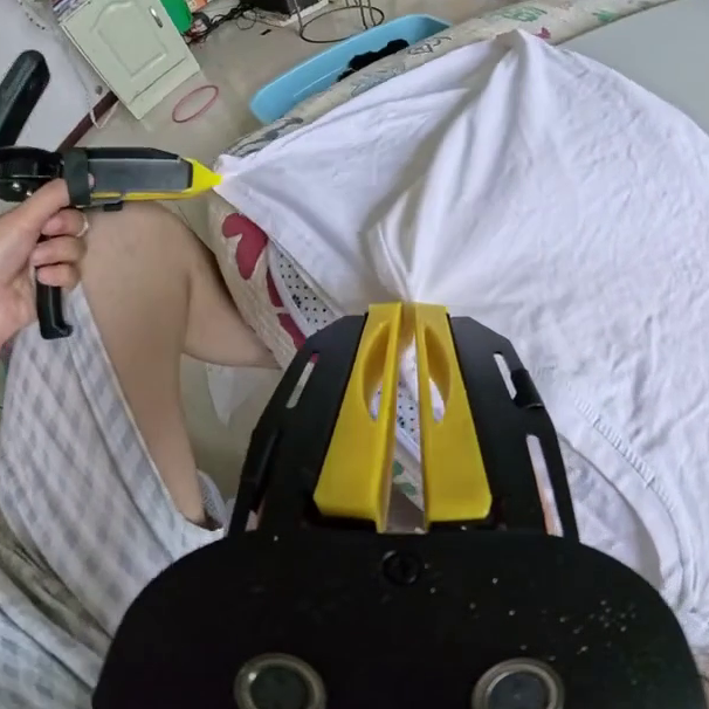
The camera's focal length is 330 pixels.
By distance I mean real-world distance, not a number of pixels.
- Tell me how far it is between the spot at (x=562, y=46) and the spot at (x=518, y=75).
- ~216mm.
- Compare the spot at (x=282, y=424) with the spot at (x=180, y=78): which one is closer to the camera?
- The spot at (x=282, y=424).
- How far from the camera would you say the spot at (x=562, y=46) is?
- ~283mm.
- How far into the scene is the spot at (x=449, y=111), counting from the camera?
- ~254mm.
